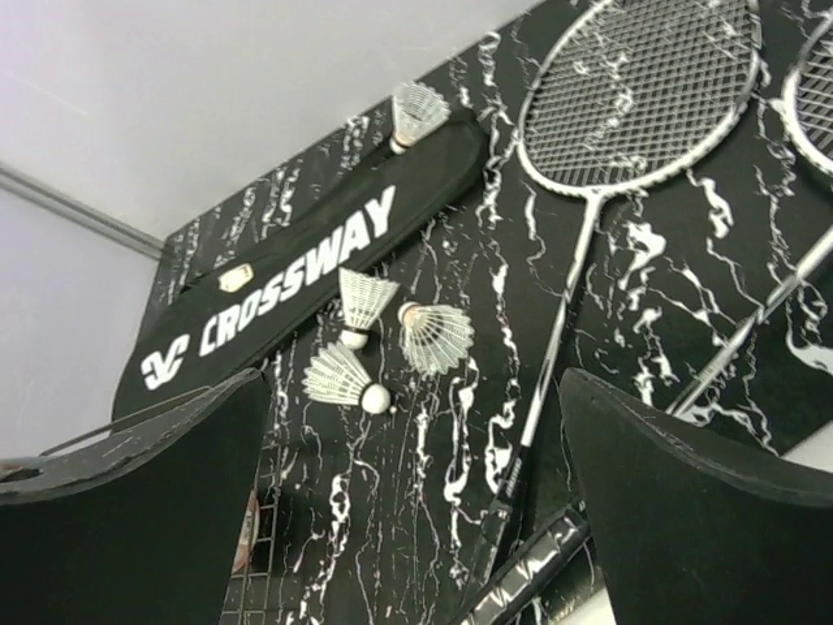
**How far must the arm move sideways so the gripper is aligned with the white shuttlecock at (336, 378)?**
7.8 cm left

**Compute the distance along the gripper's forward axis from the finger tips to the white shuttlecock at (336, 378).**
Approx. 18.6 cm

